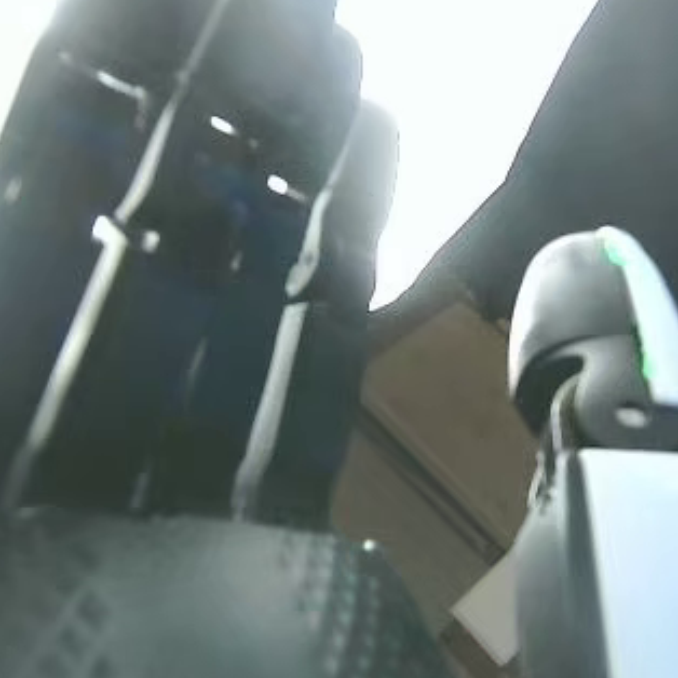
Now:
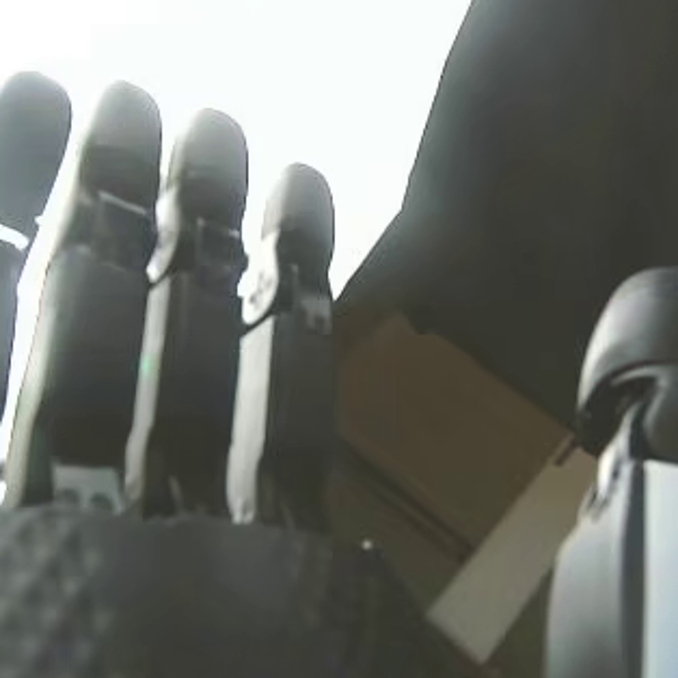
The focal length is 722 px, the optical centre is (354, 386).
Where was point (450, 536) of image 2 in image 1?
[480, 537]
